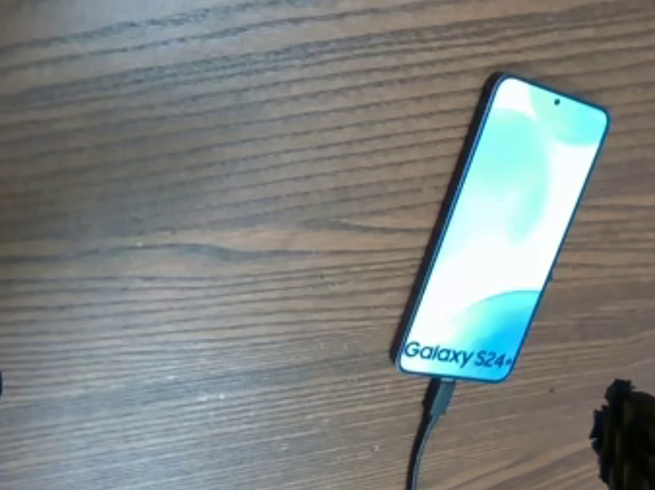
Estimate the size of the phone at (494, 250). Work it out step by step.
Actual size ≈ 15.5 cm
Edge pixels: (448, 376), (553, 91)
Size in pixels = √((553 − 448)² + (376 − 91)²) = 304 px
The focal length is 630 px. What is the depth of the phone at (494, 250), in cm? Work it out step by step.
Distance = focal length × actual size / size in pixels = 630 × 15.5 / 304 = 32.1 cm
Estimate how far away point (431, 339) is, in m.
0.322
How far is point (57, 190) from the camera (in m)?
0.247
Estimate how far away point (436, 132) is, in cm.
29.9
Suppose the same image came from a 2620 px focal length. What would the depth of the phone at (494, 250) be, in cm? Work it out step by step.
Distance = focal length × actual size / size in pixels = 2620 × 15.5 / 304 = 133.6 cm
